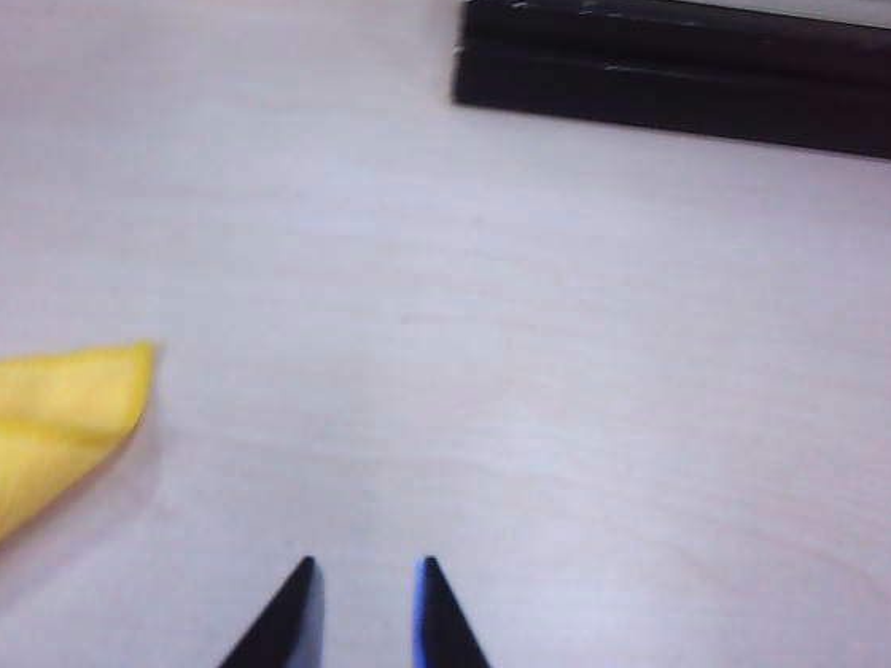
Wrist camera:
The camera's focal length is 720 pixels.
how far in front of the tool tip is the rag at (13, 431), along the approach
7.7cm
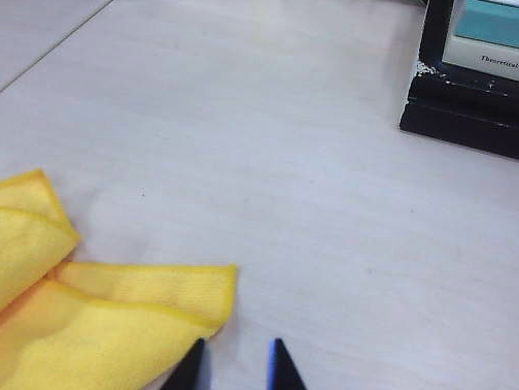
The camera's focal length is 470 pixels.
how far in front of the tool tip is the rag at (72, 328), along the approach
9.5cm
